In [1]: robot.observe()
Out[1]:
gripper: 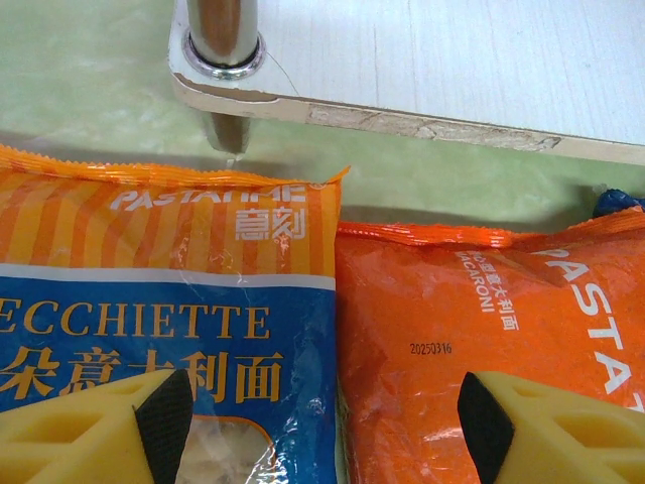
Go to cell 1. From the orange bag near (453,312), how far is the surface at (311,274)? 5.9 centimetres
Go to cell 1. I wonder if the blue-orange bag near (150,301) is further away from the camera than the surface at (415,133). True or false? False
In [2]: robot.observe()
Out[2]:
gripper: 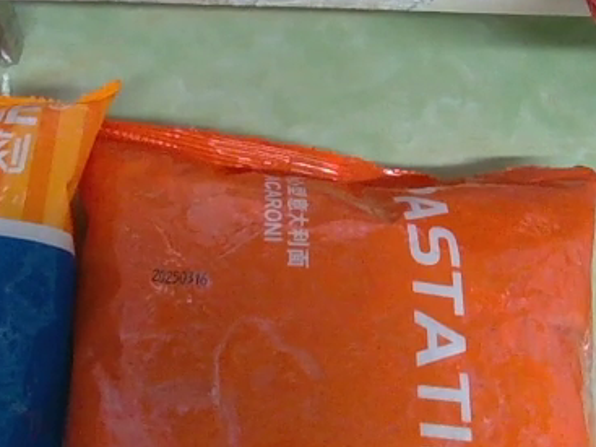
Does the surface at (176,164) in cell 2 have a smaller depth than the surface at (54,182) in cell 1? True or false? False
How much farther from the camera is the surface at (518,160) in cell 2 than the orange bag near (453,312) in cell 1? 11.7 centimetres
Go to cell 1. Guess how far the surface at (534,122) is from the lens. 17.7 centimetres
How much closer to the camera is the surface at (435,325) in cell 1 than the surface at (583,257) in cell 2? 5.8 centimetres
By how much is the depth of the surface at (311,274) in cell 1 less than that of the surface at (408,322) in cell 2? 2.8 centimetres
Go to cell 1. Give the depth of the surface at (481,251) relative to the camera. 18.9 centimetres
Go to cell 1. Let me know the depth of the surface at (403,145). 23.7 centimetres
